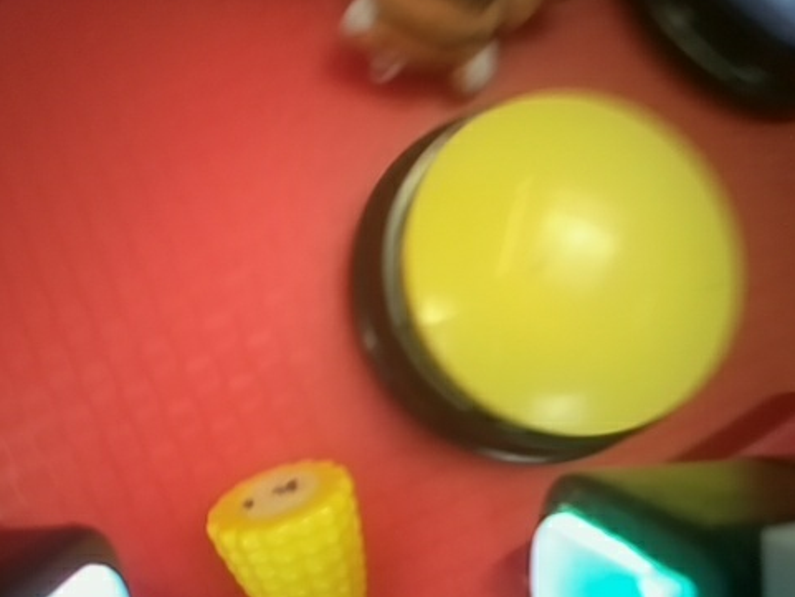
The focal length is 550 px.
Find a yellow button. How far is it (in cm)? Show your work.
Pixel: (566, 263)
Edges: (450, 138), (693, 393)
Span in pixels = √((693 − 450)² + (393 − 138)²) = 352 px
True span ≈ 7.1 cm
Distance from the camera = focal length × true span ÷ span in pixels = 550 × 7.1 ÷ 352 = 11.1 cm
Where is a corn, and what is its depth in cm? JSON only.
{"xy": [295, 554], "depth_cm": 10.7}
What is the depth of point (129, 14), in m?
0.139
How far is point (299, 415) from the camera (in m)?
0.135
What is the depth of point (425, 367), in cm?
11.1
